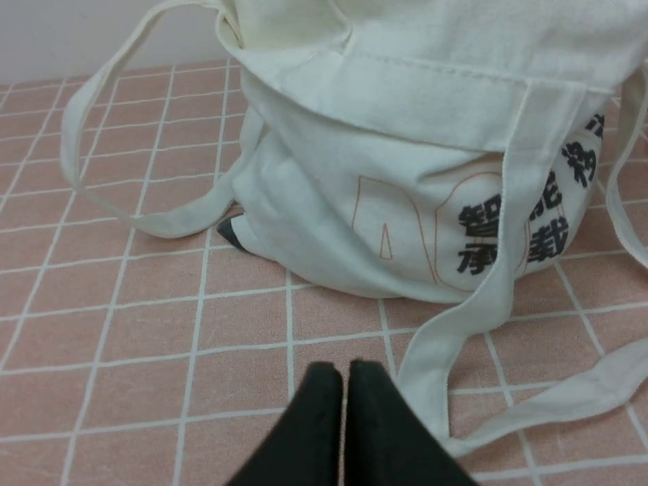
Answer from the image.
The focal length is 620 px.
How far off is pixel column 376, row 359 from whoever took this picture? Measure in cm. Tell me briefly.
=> The depth of pixel column 376, row 359 is 29.4 cm.
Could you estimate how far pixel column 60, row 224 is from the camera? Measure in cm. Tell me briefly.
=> Along the camera's viewing axis, pixel column 60, row 224 is 39.6 cm out.
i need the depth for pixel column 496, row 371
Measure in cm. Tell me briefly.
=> From the viewpoint of this photo, pixel column 496, row 371 is 27.9 cm away.
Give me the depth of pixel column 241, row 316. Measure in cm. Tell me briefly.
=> The camera is separated from pixel column 241, row 316 by 32.4 cm.
